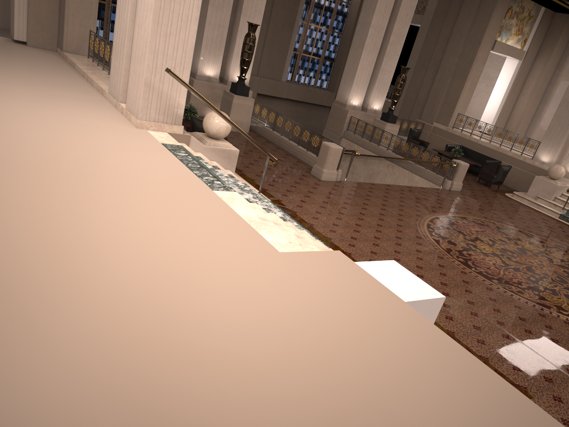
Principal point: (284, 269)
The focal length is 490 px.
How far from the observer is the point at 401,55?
26.9 meters

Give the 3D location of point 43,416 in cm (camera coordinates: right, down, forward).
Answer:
(-114, 69, 231)

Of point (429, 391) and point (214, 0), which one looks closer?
point (429, 391)

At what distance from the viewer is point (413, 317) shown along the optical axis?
166 inches

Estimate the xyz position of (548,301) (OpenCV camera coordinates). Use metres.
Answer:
(4.45, 0.53, 8.24)

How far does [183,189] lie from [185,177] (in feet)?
1.53

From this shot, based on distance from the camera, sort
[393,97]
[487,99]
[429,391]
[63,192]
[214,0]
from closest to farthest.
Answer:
1. [429,391]
2. [63,192]
3. [214,0]
4. [393,97]
5. [487,99]

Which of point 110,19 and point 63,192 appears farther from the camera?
point 110,19

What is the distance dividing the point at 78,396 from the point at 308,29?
24.1 meters

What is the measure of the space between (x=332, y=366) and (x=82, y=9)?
11.5 m

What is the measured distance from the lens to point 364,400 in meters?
3.04

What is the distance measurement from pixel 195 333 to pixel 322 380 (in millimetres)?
871

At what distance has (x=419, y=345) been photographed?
3.81 m

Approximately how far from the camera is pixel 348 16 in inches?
939

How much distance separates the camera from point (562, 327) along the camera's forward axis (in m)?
7.36

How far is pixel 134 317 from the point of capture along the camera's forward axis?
3.19 metres

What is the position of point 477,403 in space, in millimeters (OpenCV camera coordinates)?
(1311, 907, 3324)

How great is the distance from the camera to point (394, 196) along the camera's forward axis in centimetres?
1186

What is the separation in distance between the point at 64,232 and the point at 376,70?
52.6 feet

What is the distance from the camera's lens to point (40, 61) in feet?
33.9

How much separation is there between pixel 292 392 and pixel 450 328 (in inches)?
160

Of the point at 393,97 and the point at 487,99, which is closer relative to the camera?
the point at 393,97

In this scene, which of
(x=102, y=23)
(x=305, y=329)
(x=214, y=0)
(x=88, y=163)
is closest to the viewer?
(x=305, y=329)
